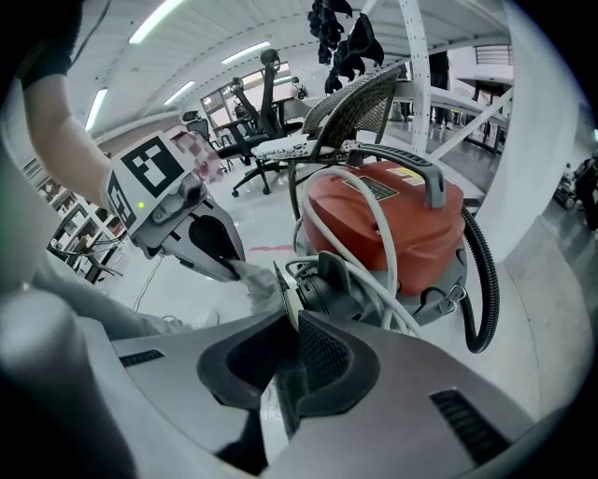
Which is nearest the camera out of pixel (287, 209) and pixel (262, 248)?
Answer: pixel (262, 248)
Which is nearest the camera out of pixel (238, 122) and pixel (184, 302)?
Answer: pixel (184, 302)
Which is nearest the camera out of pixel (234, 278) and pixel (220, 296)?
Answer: pixel (234, 278)
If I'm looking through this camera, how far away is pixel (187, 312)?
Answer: about 54.7 cm
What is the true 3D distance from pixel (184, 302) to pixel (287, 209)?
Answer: about 83.9 cm
